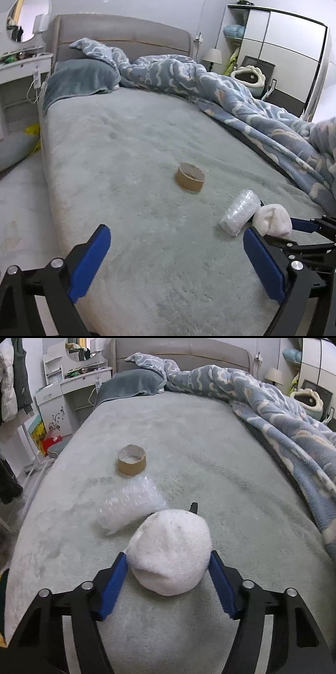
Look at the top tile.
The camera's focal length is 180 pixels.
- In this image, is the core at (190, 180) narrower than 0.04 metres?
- no
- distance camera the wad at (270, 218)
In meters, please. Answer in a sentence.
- The depth is 0.212 metres.
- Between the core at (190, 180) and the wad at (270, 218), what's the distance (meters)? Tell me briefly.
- Best guess: 0.140 metres.
